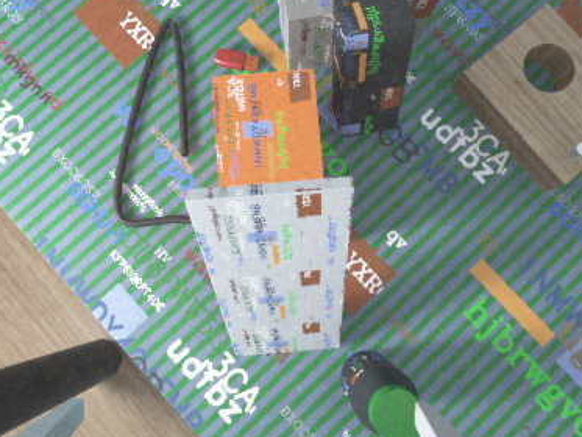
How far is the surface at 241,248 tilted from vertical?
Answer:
31 degrees.
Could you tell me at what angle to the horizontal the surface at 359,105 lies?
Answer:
68 degrees.
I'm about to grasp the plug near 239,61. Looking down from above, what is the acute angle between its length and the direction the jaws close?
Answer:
12 degrees.
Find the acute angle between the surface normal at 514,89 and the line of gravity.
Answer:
0 degrees.
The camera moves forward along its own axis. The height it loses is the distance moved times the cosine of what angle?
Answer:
7 degrees.
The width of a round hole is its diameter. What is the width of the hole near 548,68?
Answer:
42mm.
